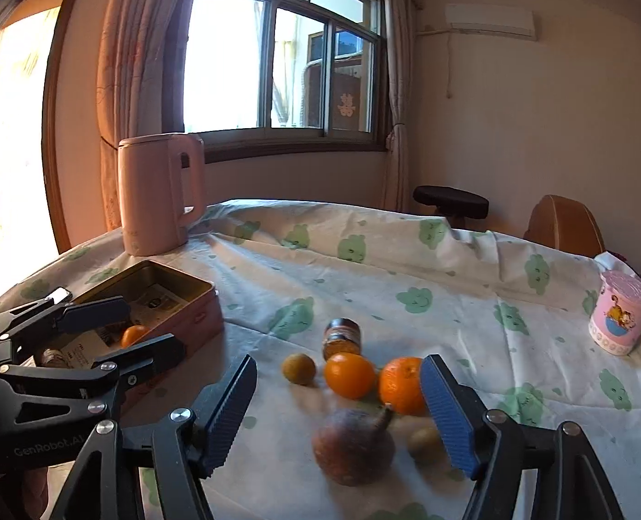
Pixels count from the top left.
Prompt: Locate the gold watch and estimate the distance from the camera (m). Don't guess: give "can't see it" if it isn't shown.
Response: can't see it

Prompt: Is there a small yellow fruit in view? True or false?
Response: true

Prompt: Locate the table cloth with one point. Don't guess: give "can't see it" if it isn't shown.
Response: 472,298

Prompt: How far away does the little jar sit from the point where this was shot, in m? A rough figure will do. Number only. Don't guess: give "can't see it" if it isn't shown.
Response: 0.22

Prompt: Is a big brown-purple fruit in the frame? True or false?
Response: true

